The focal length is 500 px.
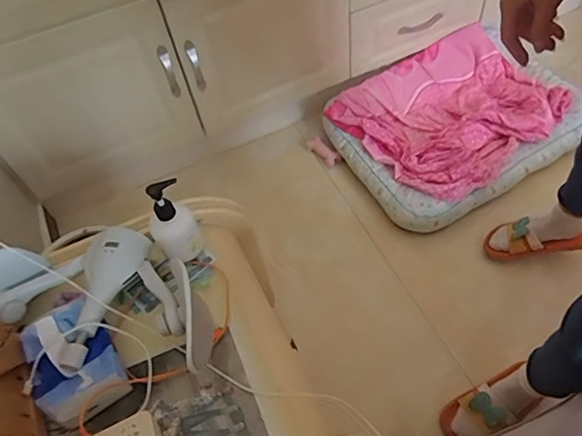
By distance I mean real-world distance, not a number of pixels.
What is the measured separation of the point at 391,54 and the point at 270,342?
3.125 feet

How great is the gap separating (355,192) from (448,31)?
60.7 centimetres

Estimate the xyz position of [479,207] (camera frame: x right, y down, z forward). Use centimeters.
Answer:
(53.9, -3.1, 139.9)

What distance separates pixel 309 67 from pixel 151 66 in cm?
45.2

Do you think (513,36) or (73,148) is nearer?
(513,36)

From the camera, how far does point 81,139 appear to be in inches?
51.01

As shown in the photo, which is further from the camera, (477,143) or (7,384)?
(477,143)

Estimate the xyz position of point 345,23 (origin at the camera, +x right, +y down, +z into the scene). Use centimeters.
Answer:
(15.3, -53.7, 139.5)

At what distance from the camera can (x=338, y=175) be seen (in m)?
1.506

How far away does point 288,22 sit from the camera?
131.5cm

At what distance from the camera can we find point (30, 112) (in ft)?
3.912

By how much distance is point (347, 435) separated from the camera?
657mm

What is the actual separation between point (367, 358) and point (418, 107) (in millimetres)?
790

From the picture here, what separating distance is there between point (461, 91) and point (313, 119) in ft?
1.575

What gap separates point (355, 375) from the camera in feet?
4.217

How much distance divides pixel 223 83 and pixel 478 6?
83.4cm

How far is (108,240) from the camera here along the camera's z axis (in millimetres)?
758

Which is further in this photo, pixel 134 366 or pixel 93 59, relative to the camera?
pixel 93 59

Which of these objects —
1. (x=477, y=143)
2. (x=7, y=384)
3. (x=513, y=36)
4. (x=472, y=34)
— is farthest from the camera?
(x=472, y=34)

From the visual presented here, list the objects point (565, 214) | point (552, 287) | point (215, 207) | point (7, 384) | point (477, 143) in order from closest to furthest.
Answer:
point (7, 384), point (215, 207), point (565, 214), point (552, 287), point (477, 143)

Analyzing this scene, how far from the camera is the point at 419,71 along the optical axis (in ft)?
5.203

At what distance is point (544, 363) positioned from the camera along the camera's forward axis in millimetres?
958

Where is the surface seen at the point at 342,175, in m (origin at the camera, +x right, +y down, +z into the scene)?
(0.159, -0.128, 1.502)
